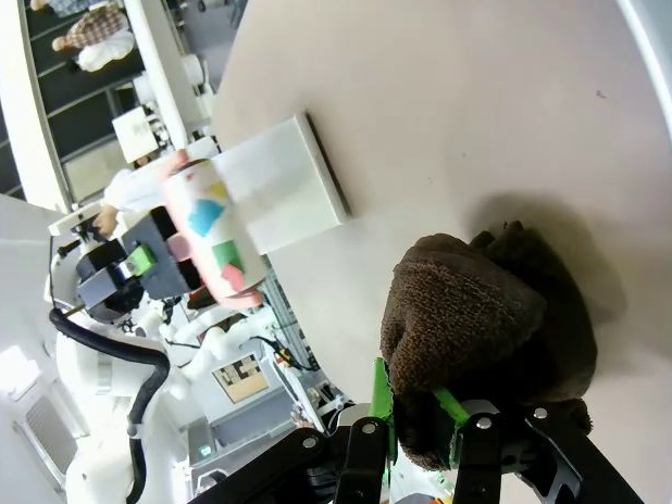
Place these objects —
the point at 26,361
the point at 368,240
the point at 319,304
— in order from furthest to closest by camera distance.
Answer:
the point at 26,361
the point at 319,304
the point at 368,240

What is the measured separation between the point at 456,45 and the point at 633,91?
8.7 centimetres

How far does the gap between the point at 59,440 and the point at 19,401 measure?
0.479m

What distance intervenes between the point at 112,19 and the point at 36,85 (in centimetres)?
245.0

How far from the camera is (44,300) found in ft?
10.408

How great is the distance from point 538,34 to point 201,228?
0.234m

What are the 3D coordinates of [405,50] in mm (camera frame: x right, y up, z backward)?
(37, 108, -192)

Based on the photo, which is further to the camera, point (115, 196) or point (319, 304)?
point (115, 196)

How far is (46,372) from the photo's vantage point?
100.61 inches

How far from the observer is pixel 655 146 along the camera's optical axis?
0.325ft

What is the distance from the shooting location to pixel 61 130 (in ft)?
16.794

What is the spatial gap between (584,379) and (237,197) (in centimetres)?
31.3

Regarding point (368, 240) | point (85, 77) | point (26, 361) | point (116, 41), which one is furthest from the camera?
point (85, 77)

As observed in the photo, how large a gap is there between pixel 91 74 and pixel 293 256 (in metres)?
6.658

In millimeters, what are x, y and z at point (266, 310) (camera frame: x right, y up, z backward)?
(-372, -313, -2102)

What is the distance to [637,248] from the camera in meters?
0.121

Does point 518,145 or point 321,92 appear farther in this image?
point 321,92

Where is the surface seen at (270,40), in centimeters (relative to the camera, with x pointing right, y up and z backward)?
(-6.0, 19.7, -33.0)

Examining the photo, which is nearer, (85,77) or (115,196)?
(115,196)

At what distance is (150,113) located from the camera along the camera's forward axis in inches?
166.37

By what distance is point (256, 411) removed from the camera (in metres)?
5.205

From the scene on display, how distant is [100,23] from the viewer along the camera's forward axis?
11.492 feet

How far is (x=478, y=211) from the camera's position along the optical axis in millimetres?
200
